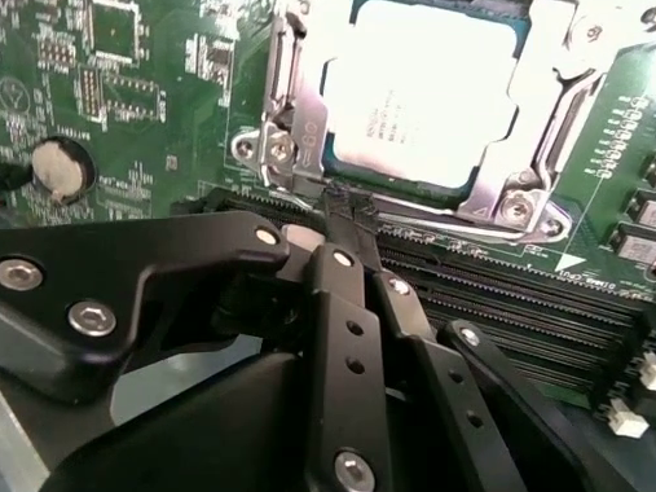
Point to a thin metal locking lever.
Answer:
(274, 73)

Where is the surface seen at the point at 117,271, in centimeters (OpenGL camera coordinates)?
(-3.3, -0.4, -7.9)

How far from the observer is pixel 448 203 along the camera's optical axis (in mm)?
149

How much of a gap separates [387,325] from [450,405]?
0.091 feet

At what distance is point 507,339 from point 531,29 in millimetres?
94

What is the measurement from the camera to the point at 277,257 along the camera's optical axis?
0.354ft

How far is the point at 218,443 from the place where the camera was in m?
0.066

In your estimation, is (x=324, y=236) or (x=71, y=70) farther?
(x=71, y=70)

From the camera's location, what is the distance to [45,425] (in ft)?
0.209

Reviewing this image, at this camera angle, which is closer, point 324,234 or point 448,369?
point 448,369

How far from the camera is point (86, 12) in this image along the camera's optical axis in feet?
0.493

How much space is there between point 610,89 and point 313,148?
0.252ft

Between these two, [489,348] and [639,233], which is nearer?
[489,348]

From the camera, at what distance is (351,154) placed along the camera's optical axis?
146mm

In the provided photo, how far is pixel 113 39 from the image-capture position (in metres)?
0.153

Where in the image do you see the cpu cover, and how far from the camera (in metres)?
(575, 66), 0.126 metres

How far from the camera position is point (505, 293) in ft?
0.533

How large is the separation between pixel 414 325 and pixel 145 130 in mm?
110

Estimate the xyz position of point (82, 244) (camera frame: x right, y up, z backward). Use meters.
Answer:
(-0.040, 0.000, -0.081)
